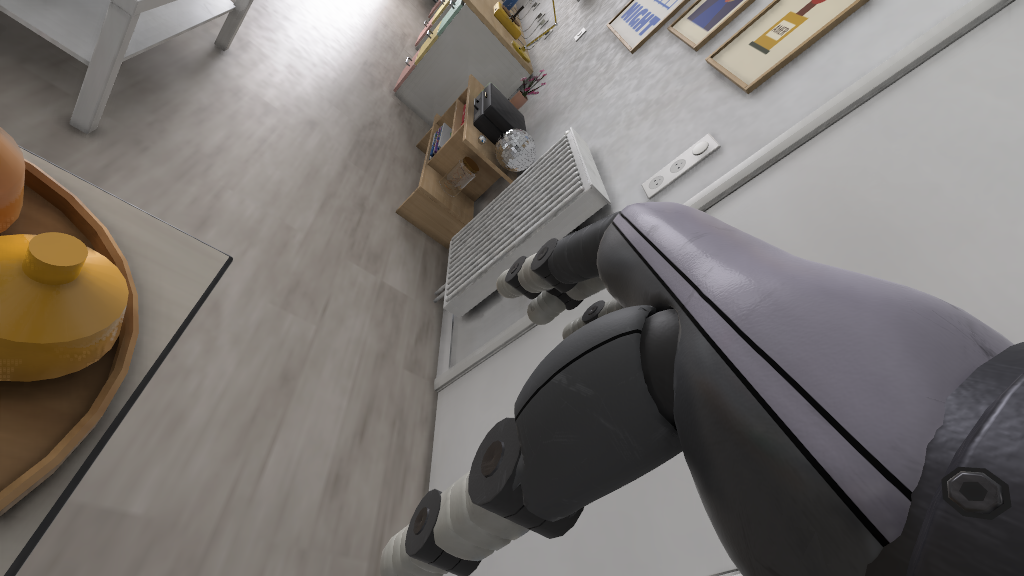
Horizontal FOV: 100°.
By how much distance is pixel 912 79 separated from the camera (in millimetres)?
896

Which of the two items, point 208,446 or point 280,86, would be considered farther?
point 280,86

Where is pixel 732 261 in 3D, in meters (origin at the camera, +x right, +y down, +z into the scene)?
(0.038, -0.005, 0.073)

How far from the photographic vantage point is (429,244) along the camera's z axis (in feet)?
7.107

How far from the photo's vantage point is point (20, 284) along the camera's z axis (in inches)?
9.65

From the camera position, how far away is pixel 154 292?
382 millimetres

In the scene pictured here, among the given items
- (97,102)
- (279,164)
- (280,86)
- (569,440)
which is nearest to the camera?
(569,440)

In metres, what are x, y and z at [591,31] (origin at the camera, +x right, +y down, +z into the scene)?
(0.455, -1.467, 2.457)

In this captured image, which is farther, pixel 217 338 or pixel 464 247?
pixel 464 247

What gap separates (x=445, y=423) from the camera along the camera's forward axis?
4.876 feet

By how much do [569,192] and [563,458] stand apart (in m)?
1.400

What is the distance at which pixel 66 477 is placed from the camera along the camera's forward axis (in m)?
0.281

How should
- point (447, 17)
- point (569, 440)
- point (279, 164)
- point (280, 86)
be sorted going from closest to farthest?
point (569, 440)
point (279, 164)
point (280, 86)
point (447, 17)

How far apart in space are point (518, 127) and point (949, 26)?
1527 mm

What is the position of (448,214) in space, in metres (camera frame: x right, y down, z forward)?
(-0.314, -0.363, 2.122)

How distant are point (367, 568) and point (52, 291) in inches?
44.34

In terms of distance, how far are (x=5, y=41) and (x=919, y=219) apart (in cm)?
222.4

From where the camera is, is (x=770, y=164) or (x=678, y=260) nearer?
(x=678, y=260)

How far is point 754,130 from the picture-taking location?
45.05 inches

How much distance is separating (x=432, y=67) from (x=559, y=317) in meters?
2.167

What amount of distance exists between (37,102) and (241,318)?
2.538 feet

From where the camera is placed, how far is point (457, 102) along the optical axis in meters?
2.443

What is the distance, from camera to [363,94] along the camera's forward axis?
2.543m
